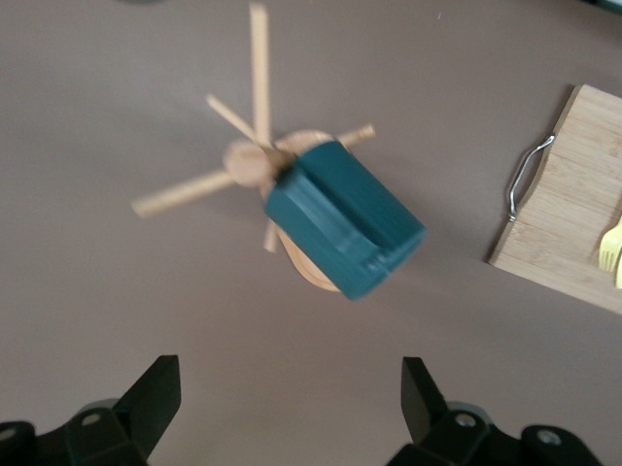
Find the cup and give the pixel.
x=346, y=219
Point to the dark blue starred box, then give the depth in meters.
Not in the image
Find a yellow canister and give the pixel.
Not visible
